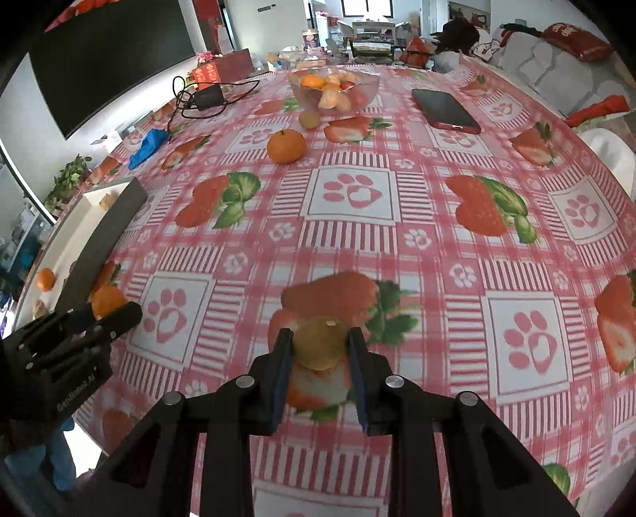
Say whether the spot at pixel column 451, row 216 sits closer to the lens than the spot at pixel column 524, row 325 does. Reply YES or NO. NO
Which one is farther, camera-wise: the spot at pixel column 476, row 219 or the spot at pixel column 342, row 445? The spot at pixel column 476, row 219
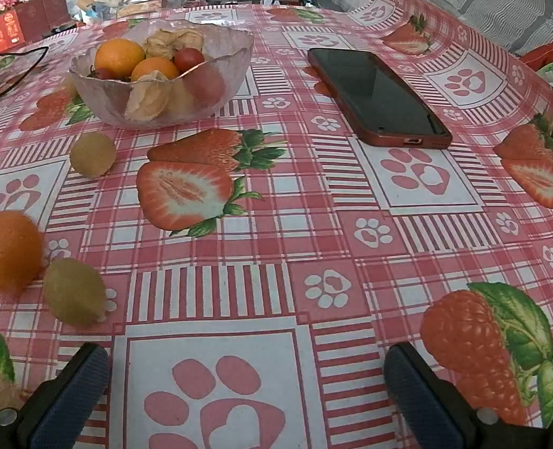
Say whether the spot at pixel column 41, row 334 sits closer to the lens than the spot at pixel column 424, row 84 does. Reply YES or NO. YES
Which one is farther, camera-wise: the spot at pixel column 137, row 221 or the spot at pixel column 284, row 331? The spot at pixel column 137, row 221
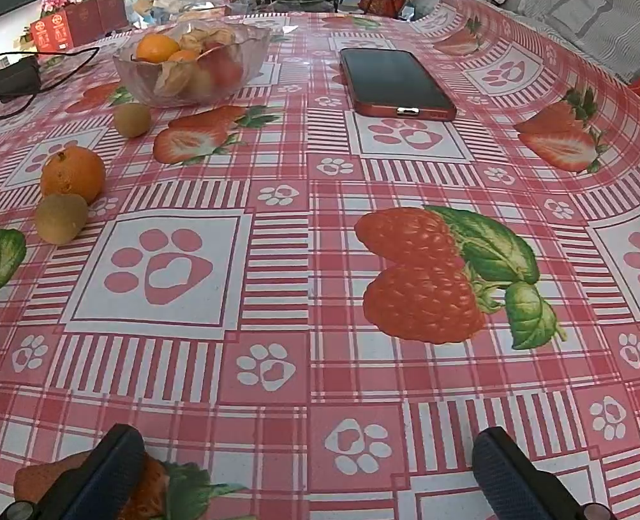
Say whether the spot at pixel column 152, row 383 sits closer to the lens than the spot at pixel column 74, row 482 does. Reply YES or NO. NO
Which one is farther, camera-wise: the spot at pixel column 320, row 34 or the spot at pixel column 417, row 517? The spot at pixel column 320, row 34
